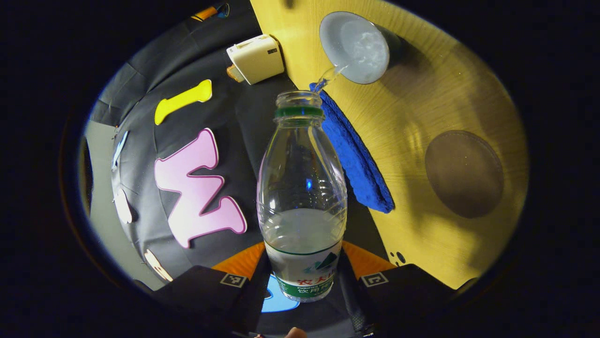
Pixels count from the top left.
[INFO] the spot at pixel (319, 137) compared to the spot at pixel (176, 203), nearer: The spot at pixel (319, 137).
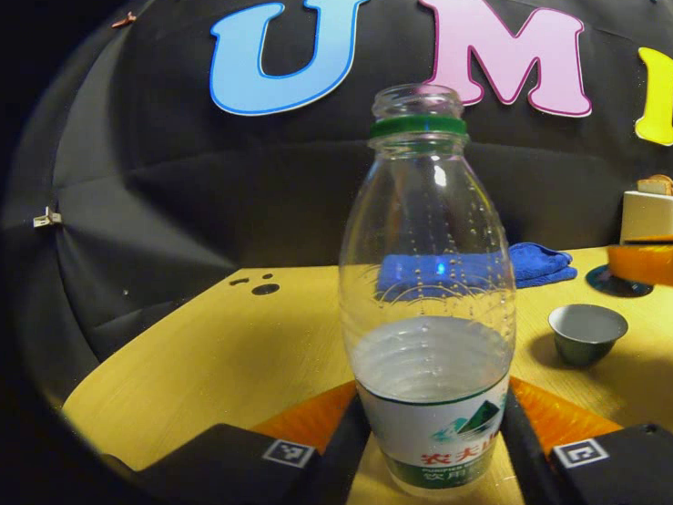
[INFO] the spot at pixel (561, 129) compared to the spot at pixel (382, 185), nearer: The spot at pixel (382, 185).
